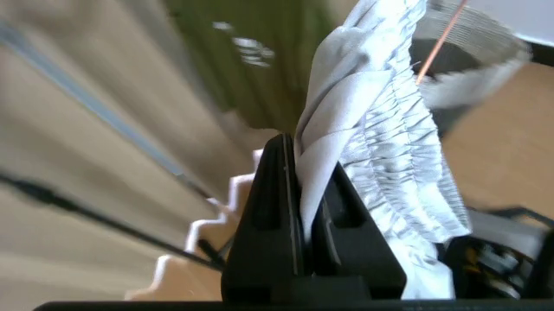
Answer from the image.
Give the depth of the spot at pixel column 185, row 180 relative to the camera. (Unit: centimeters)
98.2
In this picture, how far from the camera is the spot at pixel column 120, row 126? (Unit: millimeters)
701
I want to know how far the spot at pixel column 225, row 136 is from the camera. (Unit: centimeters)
102.7
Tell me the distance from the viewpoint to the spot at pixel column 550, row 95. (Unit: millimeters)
1153
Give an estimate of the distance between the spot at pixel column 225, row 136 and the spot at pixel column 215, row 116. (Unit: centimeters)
11.0
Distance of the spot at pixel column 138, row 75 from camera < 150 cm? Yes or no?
yes
